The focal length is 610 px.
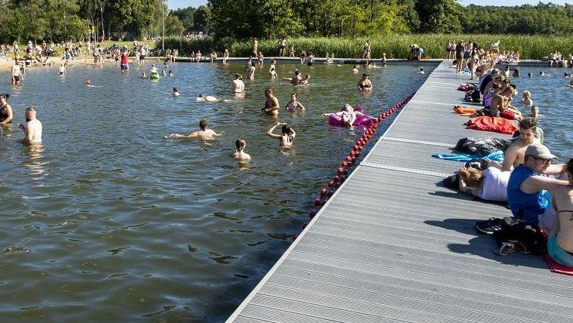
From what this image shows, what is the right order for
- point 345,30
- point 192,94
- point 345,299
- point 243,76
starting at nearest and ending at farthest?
point 345,299 < point 192,94 < point 243,76 < point 345,30

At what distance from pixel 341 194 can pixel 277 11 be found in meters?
49.6

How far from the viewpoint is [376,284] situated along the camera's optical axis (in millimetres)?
5691

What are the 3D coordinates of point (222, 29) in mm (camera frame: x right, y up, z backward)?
(-6405, 13141, -59468)

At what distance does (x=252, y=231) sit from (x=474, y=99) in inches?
465

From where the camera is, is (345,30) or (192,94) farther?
(345,30)

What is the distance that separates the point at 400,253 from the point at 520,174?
1662 millimetres

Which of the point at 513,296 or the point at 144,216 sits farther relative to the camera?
the point at 144,216

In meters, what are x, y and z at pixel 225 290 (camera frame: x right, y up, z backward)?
(-0.73, -1.49, -7.18)

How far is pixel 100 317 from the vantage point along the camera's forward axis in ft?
21.0

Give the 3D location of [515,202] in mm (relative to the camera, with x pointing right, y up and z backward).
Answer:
(2434, -420, -7112)

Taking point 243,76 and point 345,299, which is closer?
point 345,299

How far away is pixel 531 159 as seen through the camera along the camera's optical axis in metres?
6.89

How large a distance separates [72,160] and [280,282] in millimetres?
9220

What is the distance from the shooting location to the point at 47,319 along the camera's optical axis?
627cm

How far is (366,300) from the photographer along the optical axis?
17.6ft

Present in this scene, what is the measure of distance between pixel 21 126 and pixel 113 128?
11.3ft

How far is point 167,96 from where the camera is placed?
26535 millimetres

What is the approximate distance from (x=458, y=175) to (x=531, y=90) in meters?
24.9

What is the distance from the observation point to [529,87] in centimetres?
3334

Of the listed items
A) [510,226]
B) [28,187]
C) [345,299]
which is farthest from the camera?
[28,187]

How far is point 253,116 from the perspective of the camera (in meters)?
20.3

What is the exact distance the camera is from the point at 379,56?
50151mm
